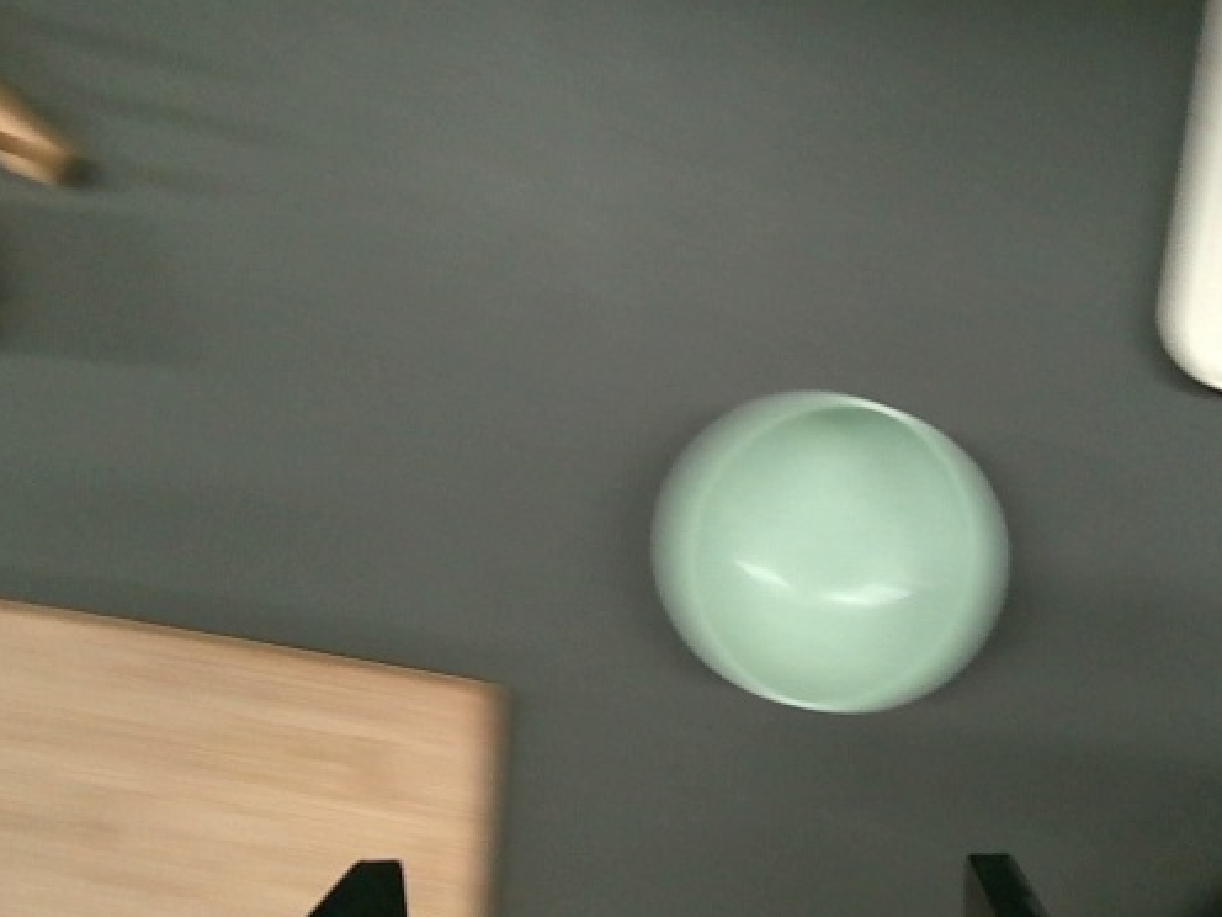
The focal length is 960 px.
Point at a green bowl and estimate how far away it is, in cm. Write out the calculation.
Location: (831, 548)
Opposite edges: (792, 702), (867, 403)
Apparent span = √((867 - 792)² + (702 - 403)²) = 308 px
True span ≈ 13.2 cm
Distance from the camera = focal length · true span / apparent span = 960 · 13.2 / 308 = 41.1 cm
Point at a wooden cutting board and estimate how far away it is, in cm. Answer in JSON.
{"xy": [168, 787], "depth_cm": 50.5}
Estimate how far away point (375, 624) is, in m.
0.487
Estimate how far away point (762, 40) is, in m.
0.411
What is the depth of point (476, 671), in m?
0.486
